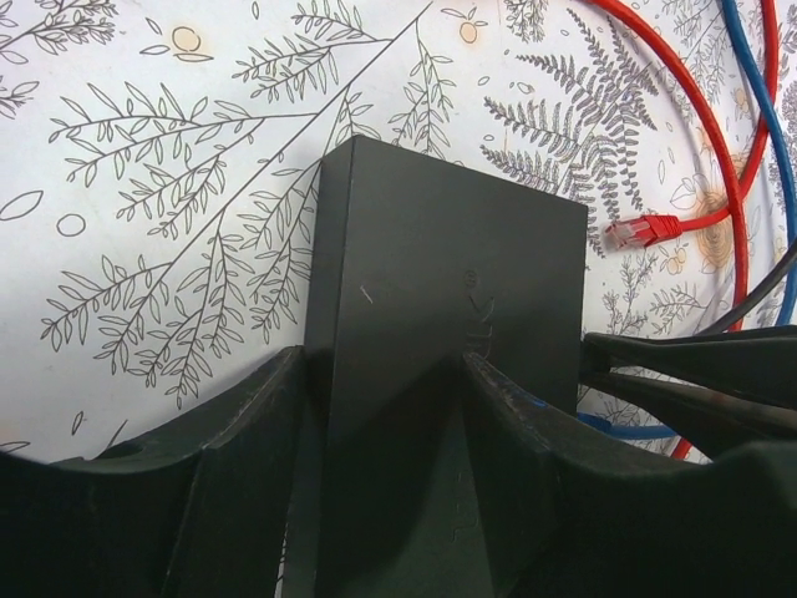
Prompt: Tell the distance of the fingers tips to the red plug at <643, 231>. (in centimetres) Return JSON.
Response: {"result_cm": 15.3}

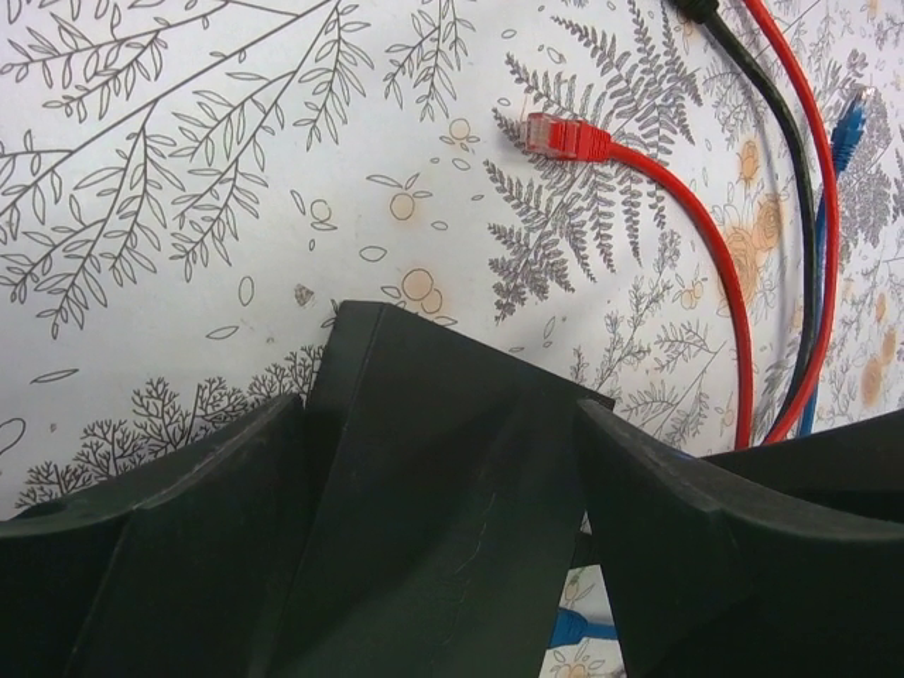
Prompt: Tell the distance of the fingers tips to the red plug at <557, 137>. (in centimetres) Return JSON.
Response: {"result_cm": 10.8}

